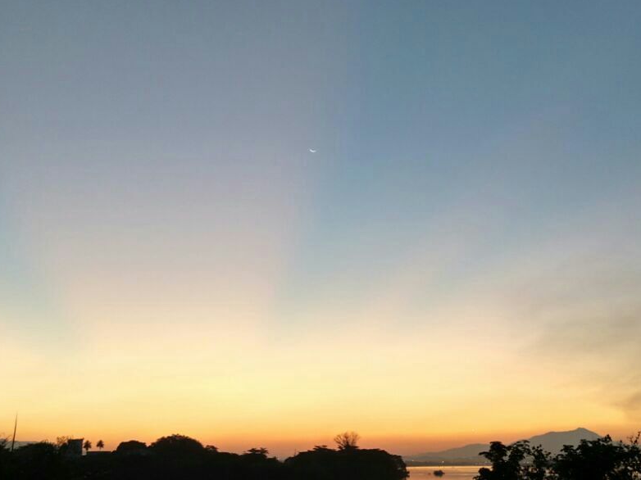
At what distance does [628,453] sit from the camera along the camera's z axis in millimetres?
12554

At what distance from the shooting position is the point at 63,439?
17124 millimetres

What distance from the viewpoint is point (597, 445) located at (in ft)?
42.2

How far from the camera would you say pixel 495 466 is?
1351cm

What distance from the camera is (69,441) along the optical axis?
17.3 m

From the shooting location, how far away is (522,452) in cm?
1375
